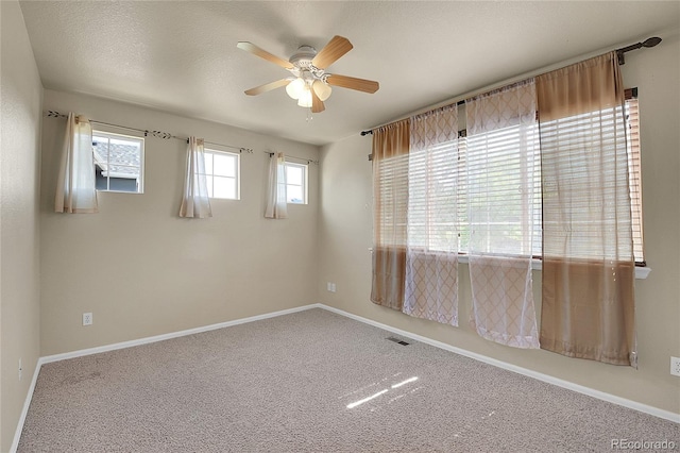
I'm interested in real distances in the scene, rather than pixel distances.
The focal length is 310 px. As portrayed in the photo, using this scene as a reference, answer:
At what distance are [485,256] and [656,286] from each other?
1.10 metres

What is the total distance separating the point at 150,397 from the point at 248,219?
7.69ft

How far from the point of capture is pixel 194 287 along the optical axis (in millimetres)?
3775

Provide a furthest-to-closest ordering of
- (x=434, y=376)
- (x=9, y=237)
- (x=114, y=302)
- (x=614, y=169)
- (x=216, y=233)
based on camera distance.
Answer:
1. (x=216, y=233)
2. (x=114, y=302)
3. (x=434, y=376)
4. (x=614, y=169)
5. (x=9, y=237)

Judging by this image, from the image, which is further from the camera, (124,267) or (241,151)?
(241,151)

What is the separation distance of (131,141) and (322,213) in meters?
2.61

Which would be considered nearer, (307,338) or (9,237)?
(9,237)

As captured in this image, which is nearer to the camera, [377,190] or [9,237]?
[9,237]

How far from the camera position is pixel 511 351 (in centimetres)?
276

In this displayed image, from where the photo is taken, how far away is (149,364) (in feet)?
9.41

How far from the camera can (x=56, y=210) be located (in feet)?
9.35

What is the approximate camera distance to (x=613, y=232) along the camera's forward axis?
7.10 feet

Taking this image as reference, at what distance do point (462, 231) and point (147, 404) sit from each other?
2.95 meters

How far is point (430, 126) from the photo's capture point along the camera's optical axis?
3.31 m

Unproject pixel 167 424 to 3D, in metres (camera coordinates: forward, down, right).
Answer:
(1.98, 1.26, -1.10)

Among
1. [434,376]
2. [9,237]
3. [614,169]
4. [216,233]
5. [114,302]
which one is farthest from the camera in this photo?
[216,233]

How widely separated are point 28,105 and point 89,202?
1.09 metres

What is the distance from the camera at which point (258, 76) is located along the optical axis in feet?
8.73

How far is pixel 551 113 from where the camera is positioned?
96.7 inches

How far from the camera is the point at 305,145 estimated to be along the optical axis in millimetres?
4820

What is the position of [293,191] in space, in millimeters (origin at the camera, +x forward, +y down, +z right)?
(4836, -536, -717)

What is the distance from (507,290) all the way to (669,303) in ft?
3.17

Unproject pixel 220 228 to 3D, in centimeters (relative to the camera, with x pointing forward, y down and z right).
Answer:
(396, 2, -152)
